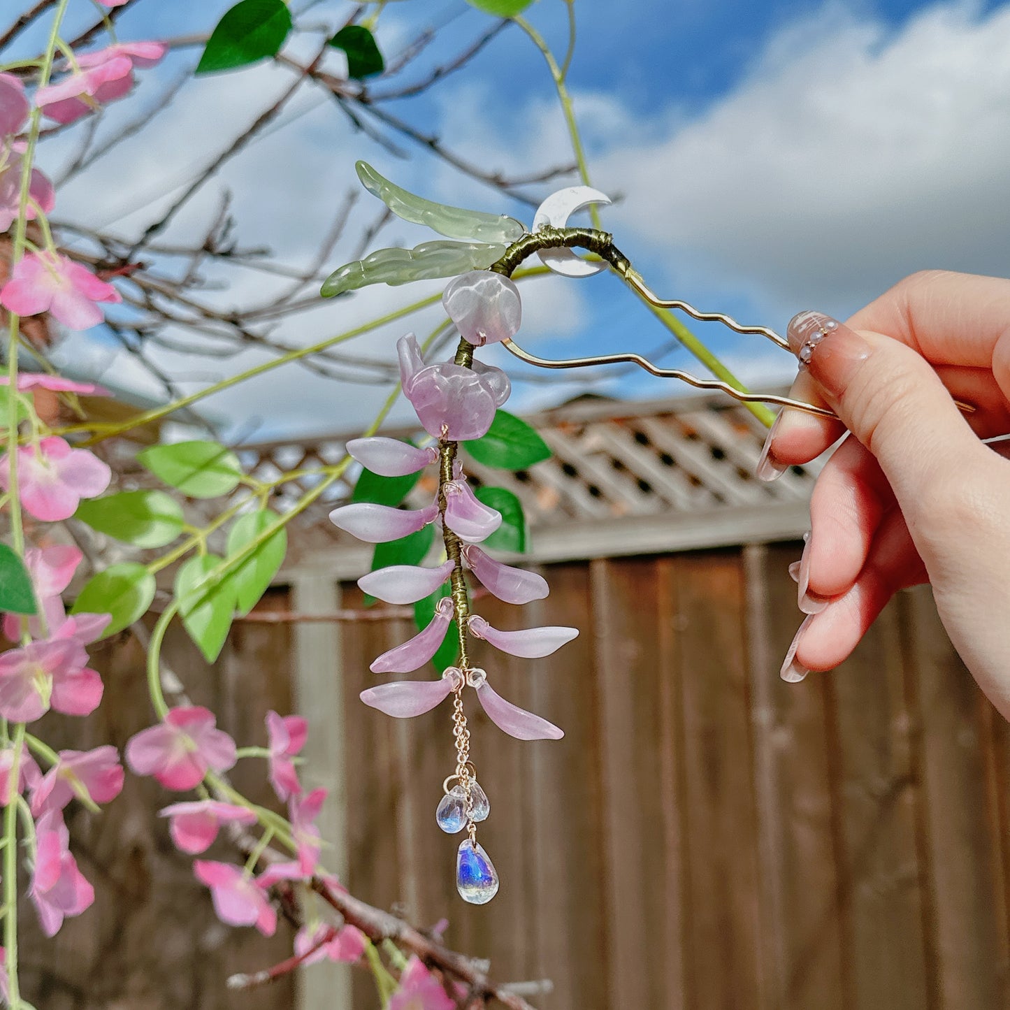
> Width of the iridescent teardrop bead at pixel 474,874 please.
Looks like 8 millimeters.
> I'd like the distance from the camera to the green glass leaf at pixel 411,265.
Roughly 265 millimeters.
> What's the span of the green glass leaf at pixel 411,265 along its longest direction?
Roughly 39 millimeters at its longest.
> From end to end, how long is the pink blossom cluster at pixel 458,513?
It comes to about 79 millimeters.
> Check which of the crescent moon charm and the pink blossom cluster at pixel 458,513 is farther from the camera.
The crescent moon charm, I'd say.
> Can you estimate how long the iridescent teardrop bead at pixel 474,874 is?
I'd guess 14 millimeters.
